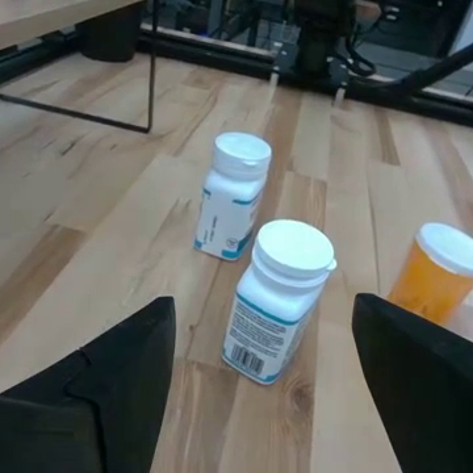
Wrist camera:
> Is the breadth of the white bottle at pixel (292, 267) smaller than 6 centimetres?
yes
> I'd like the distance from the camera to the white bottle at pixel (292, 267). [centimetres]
About 19.7 centimetres.
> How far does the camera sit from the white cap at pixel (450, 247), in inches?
Close to 10.1 inches.
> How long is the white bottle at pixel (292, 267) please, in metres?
Maybe 0.091 metres.
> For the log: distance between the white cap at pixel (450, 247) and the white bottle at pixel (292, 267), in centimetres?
They're about 12.0 centimetres apart.
